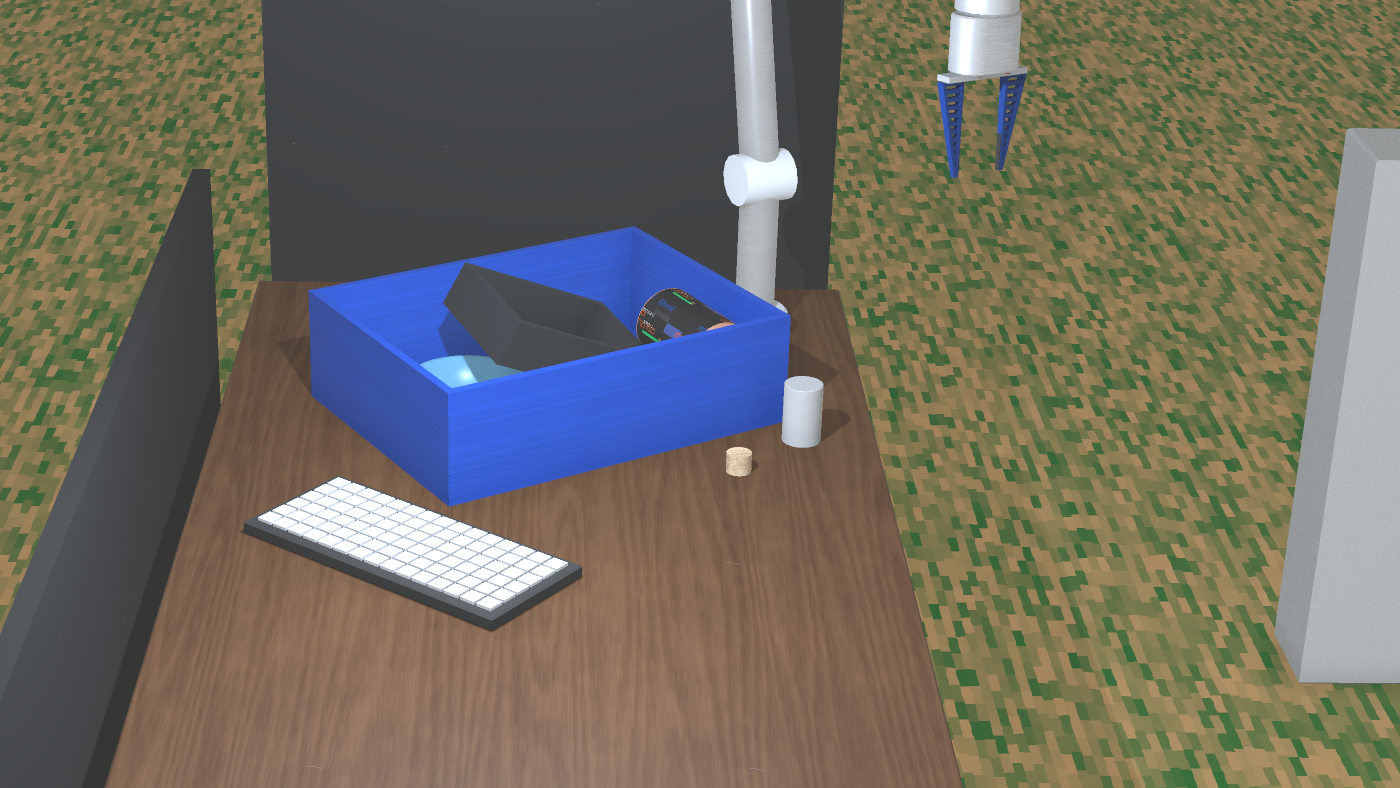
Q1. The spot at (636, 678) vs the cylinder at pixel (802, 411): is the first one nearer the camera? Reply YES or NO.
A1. YES.

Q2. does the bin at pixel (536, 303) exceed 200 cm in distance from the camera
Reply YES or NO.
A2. YES.

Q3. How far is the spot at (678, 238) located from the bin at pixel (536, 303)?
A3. About 53 cm.

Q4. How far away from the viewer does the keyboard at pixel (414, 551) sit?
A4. About 236 cm.

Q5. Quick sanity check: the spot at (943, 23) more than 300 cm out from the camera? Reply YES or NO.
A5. YES.

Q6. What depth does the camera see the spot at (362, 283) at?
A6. About 268 cm.

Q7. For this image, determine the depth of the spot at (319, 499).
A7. About 245 cm.

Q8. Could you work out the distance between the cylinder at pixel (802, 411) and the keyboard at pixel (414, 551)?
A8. About 46 cm.

